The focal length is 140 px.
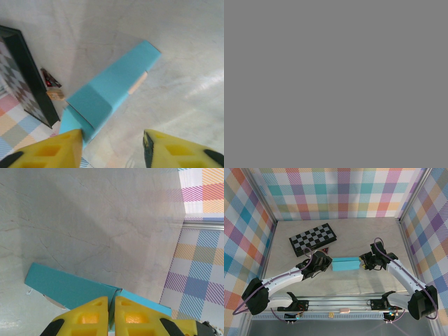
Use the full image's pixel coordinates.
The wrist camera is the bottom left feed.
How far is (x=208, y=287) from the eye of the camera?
62.0 cm

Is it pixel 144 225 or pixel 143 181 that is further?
pixel 144 225

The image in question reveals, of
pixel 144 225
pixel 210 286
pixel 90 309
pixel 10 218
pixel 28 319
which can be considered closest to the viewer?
pixel 90 309

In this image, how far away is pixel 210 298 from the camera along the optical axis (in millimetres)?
601

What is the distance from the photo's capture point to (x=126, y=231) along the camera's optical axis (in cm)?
32.4

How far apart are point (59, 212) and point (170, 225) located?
0.498m

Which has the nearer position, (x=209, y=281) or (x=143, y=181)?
(x=143, y=181)

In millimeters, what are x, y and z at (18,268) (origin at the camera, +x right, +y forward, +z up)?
(-108, 160, -19)

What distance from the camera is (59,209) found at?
0.613 feet

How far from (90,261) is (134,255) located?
6.25 inches

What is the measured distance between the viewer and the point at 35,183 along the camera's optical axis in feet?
0.521

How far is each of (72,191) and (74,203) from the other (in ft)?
0.054

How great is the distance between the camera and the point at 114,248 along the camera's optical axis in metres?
0.299

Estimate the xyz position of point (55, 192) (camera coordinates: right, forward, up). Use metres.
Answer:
(-0.071, 0.179, 0.079)

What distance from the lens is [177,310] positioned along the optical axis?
2.112 ft

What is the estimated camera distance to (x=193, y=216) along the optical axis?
72.8 cm

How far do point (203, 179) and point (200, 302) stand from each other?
1.694 feet
